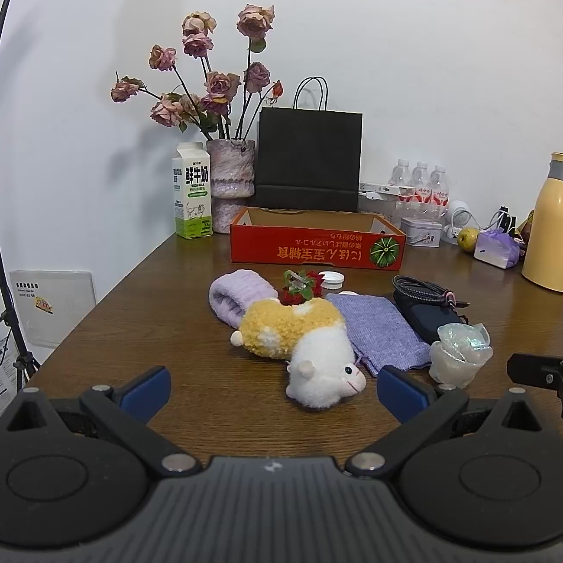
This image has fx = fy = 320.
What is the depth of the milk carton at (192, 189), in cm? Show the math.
Real size ≈ 9.1 cm
Edge pixels: (173, 191), (211, 189)
Apparent size = √((211 - 173)² + (191 - 189)²) = 38 px
Distance = focal length · real size / apparent size = 320 · 9.1 / 38 = 76.6 cm
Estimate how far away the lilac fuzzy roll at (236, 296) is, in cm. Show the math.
Real size ≈ 7.3 cm
Edge pixels: (214, 313), (262, 277)
Apparent size = √((262 - 214)² + (313 - 277)²) = 60 px
Distance = focal length · real size / apparent size = 320 · 7.3 / 60 = 38.9 cm
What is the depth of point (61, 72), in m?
0.697
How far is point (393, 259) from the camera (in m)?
0.579
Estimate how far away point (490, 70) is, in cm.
69.3
